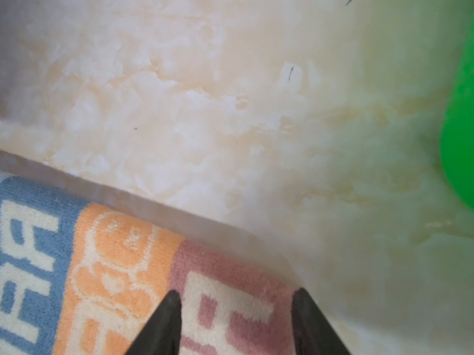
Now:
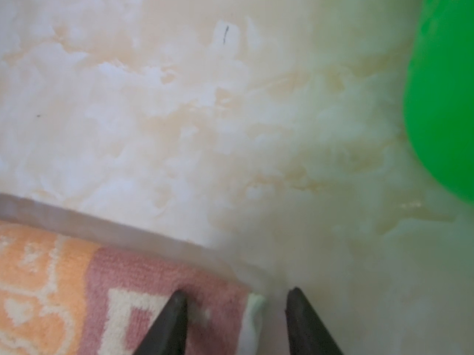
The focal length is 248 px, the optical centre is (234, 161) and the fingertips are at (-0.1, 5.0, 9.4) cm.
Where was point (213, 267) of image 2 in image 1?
[272, 260]
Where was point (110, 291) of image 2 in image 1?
[189, 274]
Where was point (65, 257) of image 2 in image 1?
[160, 241]
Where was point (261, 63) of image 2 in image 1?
[319, 98]
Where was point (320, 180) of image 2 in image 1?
[366, 196]
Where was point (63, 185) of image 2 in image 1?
[153, 184]
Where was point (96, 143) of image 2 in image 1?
[181, 153]
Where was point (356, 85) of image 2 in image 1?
[399, 121]
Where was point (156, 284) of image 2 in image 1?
[226, 274]
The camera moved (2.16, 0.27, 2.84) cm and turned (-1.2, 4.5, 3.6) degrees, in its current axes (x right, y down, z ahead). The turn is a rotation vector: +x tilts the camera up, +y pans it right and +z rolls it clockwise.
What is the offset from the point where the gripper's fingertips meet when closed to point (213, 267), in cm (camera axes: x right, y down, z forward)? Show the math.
Match in image 1: (272, 260)
Lens distortion: small
Without the rotation = (272, 260) rotated by (1.2, -4.5, -3.6) degrees = (258, 251)
Shift in x = 258 - 213 = 45 px
Pixels from centre = 258 - 234 = 24 px
Depth = (focal length * move right - pixels from centre * move ahead) / shift = (248 * 2.16 - 24 * 2.84) / 45 = (535.68 - 68.16) / 45 = 467.52 / 45 = 10.4 cm
Right of the camera ~ -0.9 cm
Down from the camera ~ 4.2 cm
Offset = (right, down, depth) - fingertips = (-0.9, 4.2, 10.4) - (-0.1, 5.0, 9.4) = (-0.8, -0.8, 1.0) cm
If I closed now, would that point be between the fingertips? maybe
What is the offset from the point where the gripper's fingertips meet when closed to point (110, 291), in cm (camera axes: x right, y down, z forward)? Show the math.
Match in image 1: (189, 274)
Lens distortion: small
Without the rotation = (189, 274) rotated by (1.2, -4.5, -3.6) degrees = (176, 273)
Shift in x = 176 - 110 = 66 px
Pixels from centre = 176 - 234 = -58 px
Depth = (focal length * move right - pixels from centre * move ahead) / shift = (248 * 2.16 - (-58) * 2.84) / 66 = (535.68 - (-164.72)) / 66 = 700.4 / 66 = 10.6 cm
Right of the camera ~ -5.3 cm
Down from the camera ~ 5.2 cm
Offset = (right, down, depth) - fingertips = (-5.3, 5.2, 10.6) - (-0.1, 5.0, 9.4) = (-5.2, 0.2, 1.2) cm
If I closed now, would that point be between the fingertips? no
